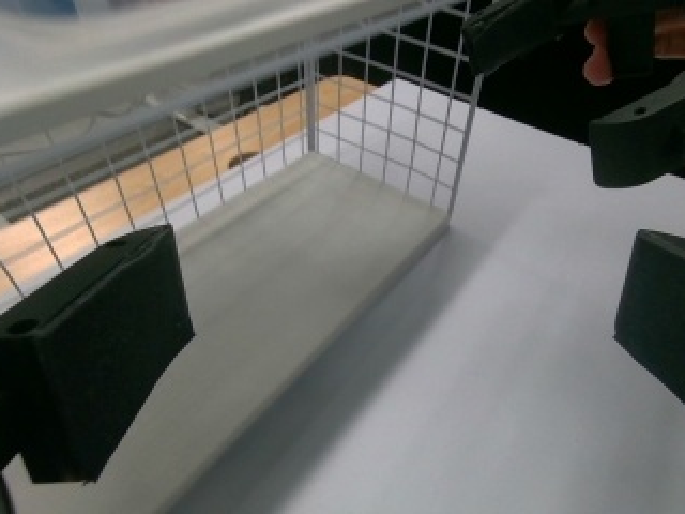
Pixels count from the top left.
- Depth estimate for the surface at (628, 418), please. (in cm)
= 26.9
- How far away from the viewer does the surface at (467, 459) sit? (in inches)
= 9.9
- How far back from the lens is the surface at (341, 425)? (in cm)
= 26.5
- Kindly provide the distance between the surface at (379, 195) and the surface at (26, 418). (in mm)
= 357
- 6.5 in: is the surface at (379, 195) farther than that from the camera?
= yes
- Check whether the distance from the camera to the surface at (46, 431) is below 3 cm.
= no
